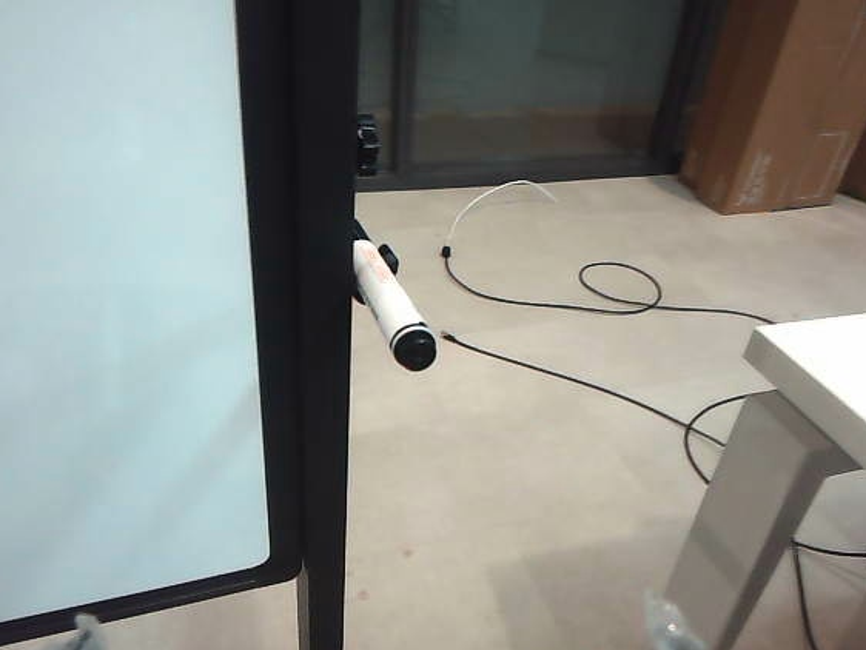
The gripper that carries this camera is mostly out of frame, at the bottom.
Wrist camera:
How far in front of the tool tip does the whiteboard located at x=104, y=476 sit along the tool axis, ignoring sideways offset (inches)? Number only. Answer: 6.4
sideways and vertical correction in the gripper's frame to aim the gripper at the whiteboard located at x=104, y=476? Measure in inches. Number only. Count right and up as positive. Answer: [-5.3, -4.4]
